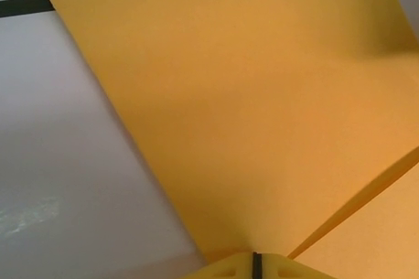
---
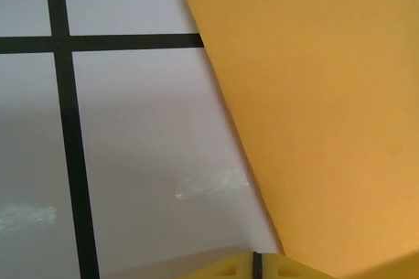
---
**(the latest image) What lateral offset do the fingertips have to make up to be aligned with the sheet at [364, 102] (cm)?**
right by 3.3

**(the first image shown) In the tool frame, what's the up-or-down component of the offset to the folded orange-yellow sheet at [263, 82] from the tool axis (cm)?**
up by 4.0

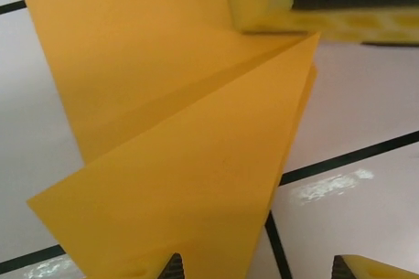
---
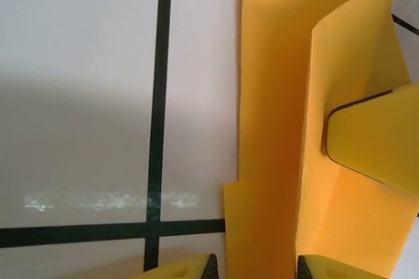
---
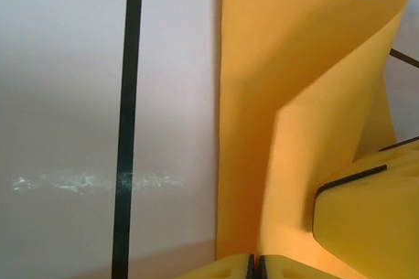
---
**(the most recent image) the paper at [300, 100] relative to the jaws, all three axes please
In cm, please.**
right by 1.2, up by 3.6, forward by 2.8

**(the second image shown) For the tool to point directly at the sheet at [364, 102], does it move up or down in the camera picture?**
up

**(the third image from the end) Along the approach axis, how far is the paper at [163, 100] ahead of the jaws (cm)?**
6.3

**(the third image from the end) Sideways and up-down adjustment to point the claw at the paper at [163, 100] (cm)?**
left by 3.6, up by 2.3

